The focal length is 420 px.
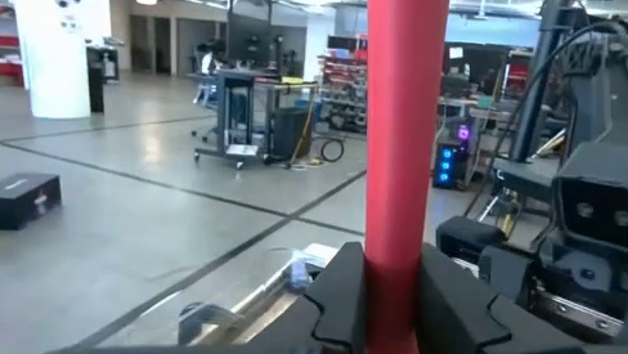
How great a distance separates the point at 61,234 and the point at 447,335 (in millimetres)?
3050

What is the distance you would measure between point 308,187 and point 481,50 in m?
2.893

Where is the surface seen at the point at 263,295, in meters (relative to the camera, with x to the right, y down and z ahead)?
(-0.071, 0.169, 0.598)

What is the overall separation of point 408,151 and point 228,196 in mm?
3475

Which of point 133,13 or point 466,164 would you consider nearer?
point 466,164

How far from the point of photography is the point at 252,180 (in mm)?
3890

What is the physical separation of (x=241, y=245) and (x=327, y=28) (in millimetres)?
3892

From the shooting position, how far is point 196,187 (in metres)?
3.622

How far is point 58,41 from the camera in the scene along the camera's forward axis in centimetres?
511.8

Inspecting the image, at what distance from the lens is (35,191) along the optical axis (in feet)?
9.306

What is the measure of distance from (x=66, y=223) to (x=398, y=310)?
125.67 inches

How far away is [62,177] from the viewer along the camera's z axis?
3652 millimetres

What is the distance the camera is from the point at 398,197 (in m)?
0.084

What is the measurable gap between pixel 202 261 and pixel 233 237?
1.167ft

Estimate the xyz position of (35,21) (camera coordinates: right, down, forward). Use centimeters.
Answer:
(-310.3, -174.2, 495.9)

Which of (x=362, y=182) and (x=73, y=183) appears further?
(x=362, y=182)

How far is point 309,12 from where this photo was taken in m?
5.639

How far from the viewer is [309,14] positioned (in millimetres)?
5640

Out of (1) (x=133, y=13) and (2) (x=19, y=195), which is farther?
(1) (x=133, y=13)

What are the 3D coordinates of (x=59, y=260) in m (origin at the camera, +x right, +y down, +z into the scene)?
(-1.377, 0.458, 2.368)

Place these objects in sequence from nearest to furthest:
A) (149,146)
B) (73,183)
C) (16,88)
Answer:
(73,183) < (149,146) < (16,88)

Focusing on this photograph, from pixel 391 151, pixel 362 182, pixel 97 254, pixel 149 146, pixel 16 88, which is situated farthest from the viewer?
pixel 16 88

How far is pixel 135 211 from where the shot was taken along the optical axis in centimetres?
306.7
